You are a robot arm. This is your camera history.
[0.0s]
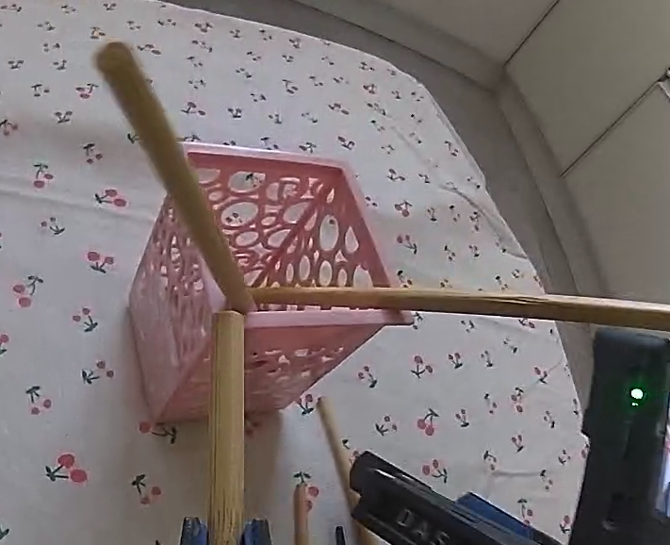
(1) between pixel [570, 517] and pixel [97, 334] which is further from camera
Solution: Pixel [570, 517].
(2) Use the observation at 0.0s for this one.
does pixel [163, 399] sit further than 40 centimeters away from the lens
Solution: No.
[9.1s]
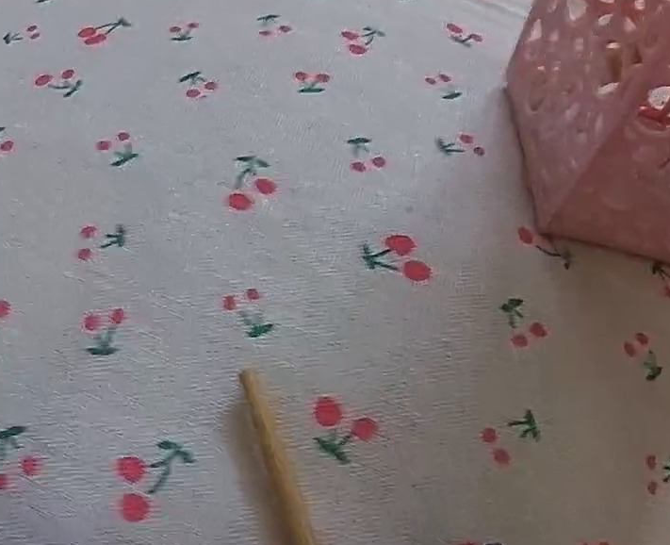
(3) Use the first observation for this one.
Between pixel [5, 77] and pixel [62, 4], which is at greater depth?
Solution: Pixel [62, 4].
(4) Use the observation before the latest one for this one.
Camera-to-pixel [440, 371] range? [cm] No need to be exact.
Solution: 35 centimeters.
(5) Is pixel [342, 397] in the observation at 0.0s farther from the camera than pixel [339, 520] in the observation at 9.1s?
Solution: Yes.
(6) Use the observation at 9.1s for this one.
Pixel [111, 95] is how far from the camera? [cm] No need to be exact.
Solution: 16 centimeters.
